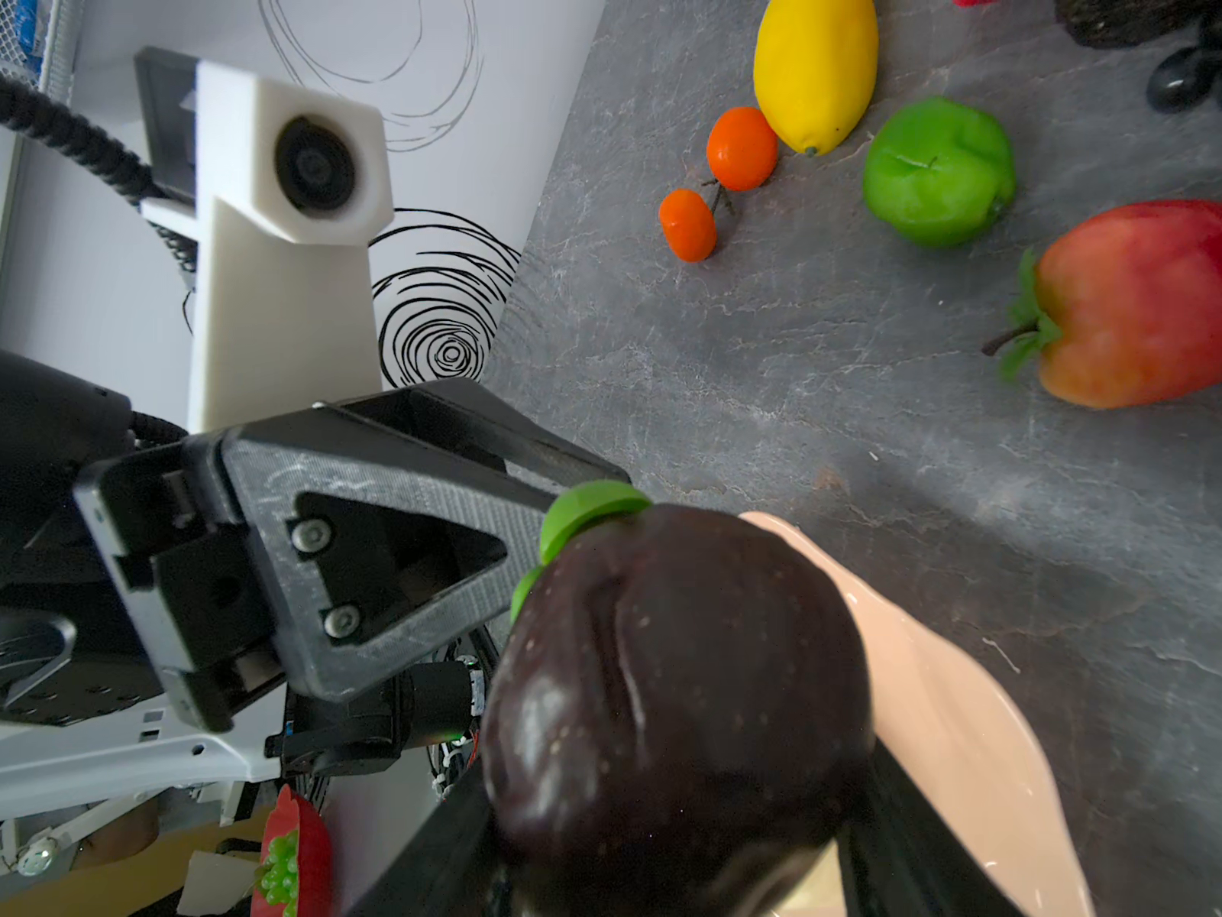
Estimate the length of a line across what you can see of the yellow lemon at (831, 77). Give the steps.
Actual size ≈ 6.1 cm
Edge pixels: (754, 77), (875, 77)
Size in the image = 875 − 754 = 121 px
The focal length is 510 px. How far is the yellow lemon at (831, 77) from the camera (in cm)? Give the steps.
Depth = focal length × actual size / size in the image = 510 × 6.1 / 121 = 25.7 cm
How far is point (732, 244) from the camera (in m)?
0.341
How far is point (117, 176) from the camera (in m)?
0.121
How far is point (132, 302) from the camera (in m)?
0.471
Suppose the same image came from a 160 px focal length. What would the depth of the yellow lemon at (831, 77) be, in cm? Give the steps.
Depth = focal length × actual size / size in the image = 160 × 6.1 / 121 = 8.1 cm
